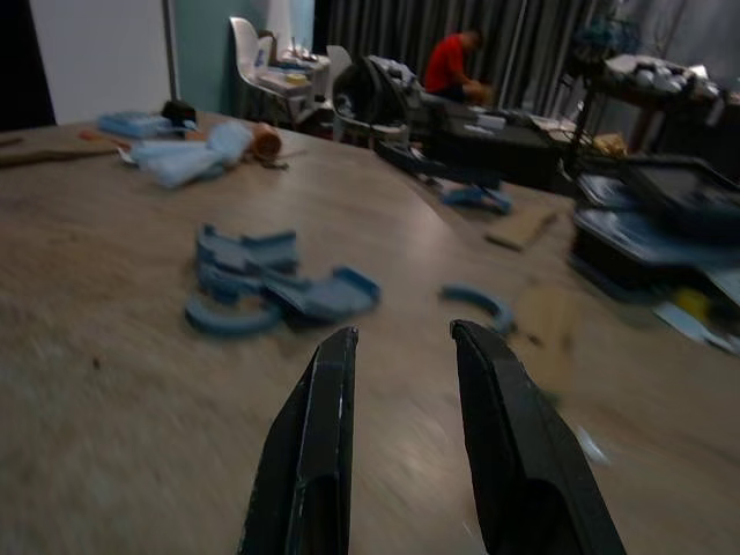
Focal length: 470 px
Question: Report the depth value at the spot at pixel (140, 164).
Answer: about 21.3 in

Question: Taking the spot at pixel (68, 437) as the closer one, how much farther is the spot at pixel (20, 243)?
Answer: about 6.5 in

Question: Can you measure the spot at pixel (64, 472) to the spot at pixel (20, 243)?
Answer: about 10.3 in

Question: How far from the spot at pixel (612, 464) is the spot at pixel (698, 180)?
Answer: about 14.3 in

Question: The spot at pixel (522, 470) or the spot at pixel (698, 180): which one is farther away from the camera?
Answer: the spot at pixel (698, 180)

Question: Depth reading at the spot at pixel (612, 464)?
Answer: about 9.4 in

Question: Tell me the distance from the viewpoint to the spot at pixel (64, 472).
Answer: about 8.2 in

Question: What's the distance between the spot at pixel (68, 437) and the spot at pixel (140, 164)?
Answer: about 15.5 in

